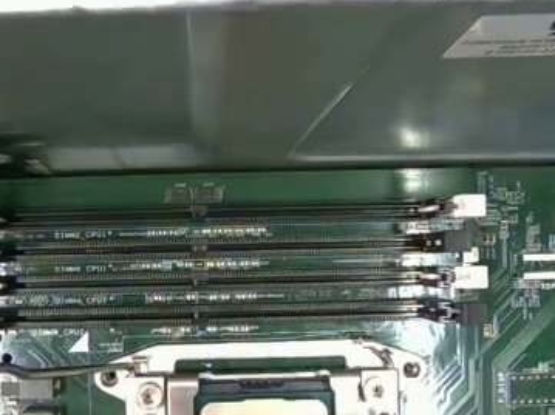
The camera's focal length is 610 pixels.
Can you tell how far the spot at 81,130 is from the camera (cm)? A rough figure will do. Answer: Its depth is about 14 centimeters.
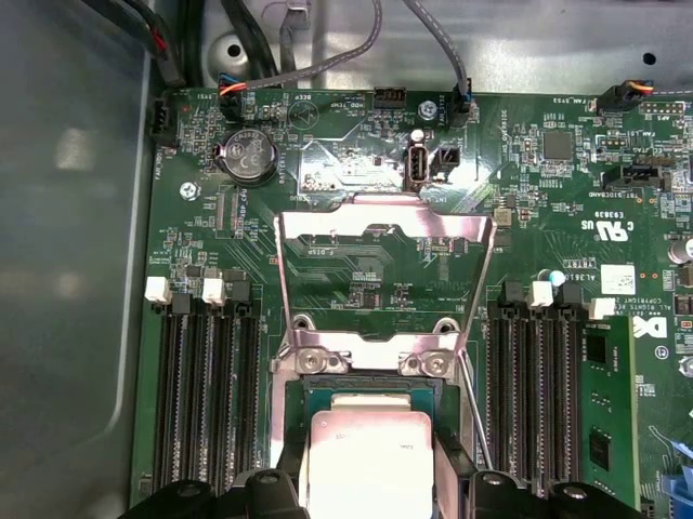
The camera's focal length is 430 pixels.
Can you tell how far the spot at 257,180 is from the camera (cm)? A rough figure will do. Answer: Its depth is about 17 centimeters.
